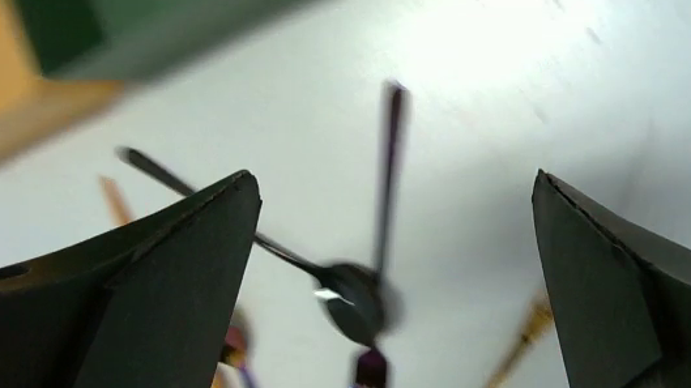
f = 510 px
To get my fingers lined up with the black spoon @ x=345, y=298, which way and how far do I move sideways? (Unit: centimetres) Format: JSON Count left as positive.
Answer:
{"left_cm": 3.4}
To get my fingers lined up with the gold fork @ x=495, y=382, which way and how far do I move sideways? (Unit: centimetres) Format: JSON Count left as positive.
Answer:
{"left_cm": -5.0}
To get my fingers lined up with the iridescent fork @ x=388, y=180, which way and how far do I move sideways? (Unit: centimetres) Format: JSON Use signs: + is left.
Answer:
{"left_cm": 1.0}
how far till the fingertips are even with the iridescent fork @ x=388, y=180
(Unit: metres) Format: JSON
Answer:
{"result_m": 0.079}
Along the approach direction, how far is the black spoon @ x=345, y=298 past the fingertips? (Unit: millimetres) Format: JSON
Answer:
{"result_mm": 25}
